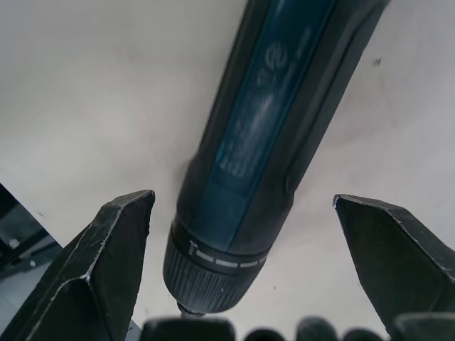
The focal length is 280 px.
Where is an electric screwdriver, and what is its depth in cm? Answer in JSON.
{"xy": [297, 49], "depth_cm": 6.9}
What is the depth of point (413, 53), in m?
0.090
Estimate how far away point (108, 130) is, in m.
0.109
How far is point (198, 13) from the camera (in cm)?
9.0
